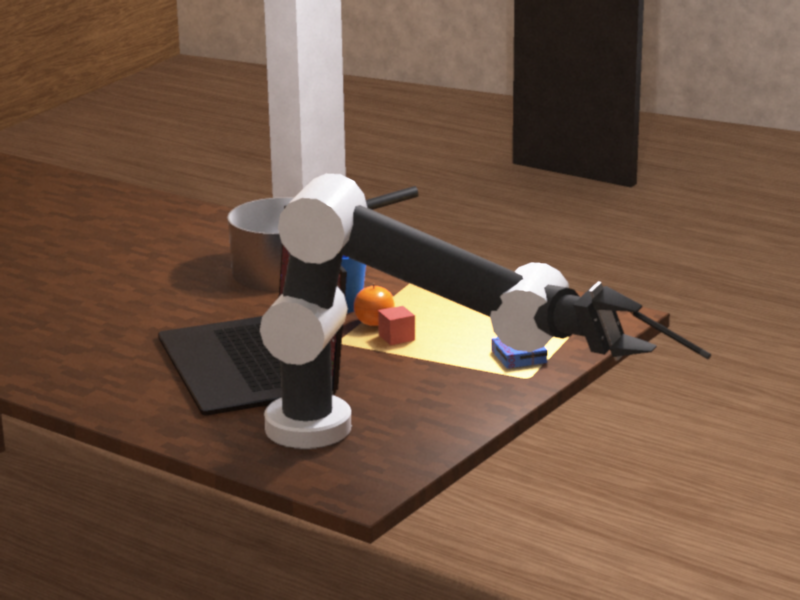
Find the distance between the block seen at [396, 325] and the spot at [339, 199]. (in feet) Leave out the unit. 1.7
What's the distance to the spot at [330, 484] from the camera position (feet)? Leave out the unit. 8.5
What's the distance from my viewpoint to the block seen at [396, 325] (feet)? Leave out the unit. 10.0
Between the pencil seen at [672, 334] and the spot at [254, 317], which is nearer the lens? pencil seen at [672, 334]
Tell me the distance between the camera and the spot at [302, 181]. (in feet) Leave out the unit. 14.0
Determine the distance from the pencil seen at [672, 334] to the spot at [348, 506]. (in feet) Leave out the unit. 1.7
Along the viewing direction, how far away is the spot at [339, 199] (feet)? Leave out the unit. 8.4
How far does the camera sit from the spot at [295, 231] (feet)? Leave out the unit. 8.4
